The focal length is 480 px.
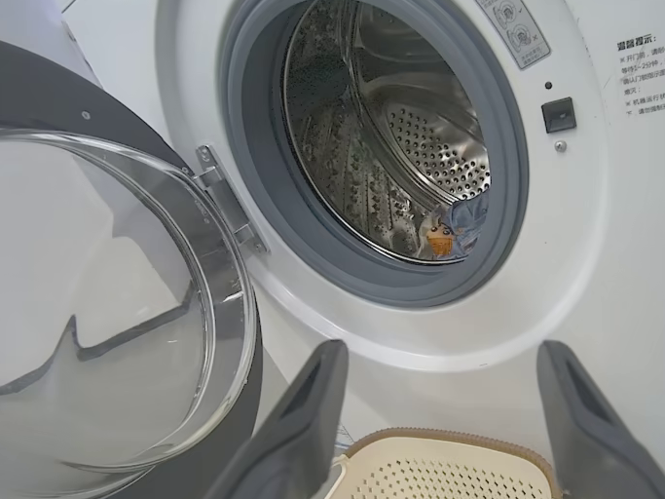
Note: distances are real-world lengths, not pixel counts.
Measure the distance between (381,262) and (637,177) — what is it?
0.292 m

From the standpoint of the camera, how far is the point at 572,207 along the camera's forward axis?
331mm

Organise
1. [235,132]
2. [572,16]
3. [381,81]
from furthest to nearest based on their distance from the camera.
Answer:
[381,81] → [235,132] → [572,16]

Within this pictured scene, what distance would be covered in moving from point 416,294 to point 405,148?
318mm

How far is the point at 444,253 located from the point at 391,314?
103mm

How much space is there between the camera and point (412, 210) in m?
0.737

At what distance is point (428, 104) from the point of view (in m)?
0.656

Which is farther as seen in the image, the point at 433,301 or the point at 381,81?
the point at 381,81

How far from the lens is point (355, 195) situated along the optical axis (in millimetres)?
720

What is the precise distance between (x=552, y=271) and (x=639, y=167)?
4.58 inches

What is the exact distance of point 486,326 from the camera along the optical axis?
1.453ft

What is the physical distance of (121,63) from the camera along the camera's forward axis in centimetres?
49.5

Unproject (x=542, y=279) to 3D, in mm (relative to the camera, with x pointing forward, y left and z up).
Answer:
(376, -174, -24)

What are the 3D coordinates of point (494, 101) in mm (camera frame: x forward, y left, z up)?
(323, -111, 103)

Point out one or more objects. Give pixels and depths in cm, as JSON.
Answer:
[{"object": "drum", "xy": [388, 141], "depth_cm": 74.2}]

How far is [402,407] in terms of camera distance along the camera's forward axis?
1.862 feet

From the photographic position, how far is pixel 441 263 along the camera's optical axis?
52.0 cm

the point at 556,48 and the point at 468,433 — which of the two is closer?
the point at 556,48
